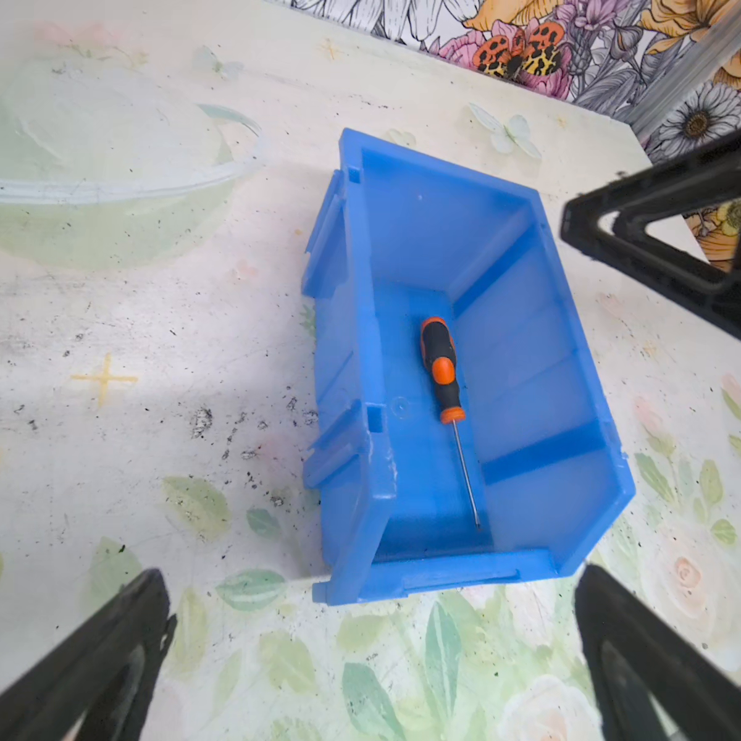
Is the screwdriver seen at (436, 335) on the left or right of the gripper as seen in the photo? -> right
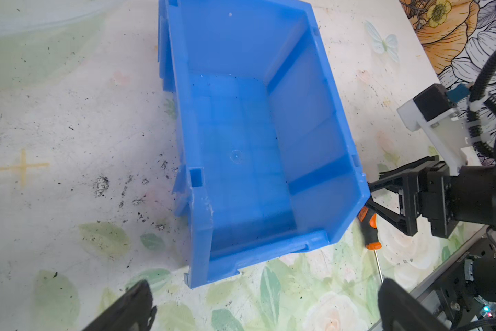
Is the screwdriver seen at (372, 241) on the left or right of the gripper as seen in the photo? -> right
